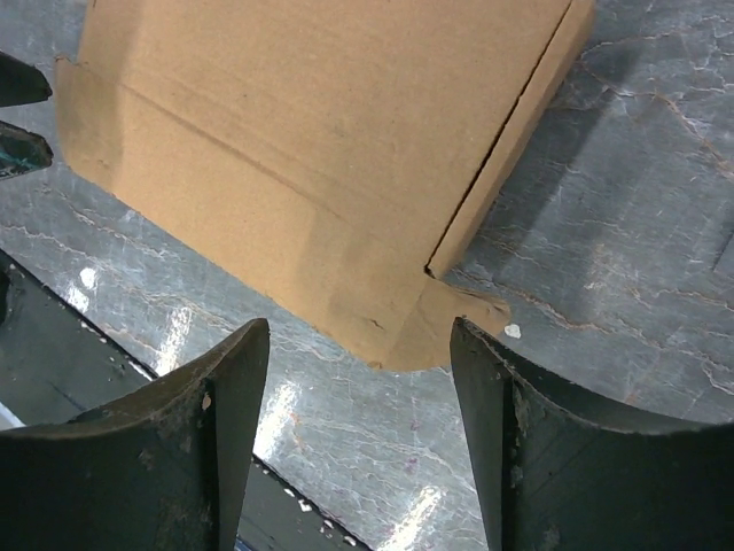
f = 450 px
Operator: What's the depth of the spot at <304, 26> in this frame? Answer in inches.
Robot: approximately 5.9 inches
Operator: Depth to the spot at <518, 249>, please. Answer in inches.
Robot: approximately 7.4 inches
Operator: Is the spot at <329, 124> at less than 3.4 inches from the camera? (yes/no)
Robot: no
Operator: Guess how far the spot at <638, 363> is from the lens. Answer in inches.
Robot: approximately 7.0 inches
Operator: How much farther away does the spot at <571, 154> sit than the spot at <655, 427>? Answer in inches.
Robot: approximately 4.4 inches
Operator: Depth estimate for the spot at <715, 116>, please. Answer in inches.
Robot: approximately 6.1 inches
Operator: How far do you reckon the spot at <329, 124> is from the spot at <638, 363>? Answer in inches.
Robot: approximately 6.0 inches
